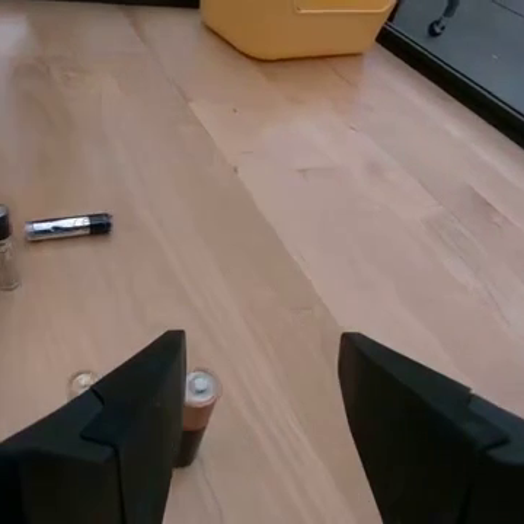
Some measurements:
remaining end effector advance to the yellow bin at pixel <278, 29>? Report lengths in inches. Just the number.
15.2
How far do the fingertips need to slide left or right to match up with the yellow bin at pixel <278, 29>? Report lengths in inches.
1.6 right
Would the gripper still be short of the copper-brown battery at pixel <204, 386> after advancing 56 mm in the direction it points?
No
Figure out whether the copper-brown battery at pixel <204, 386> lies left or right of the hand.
left
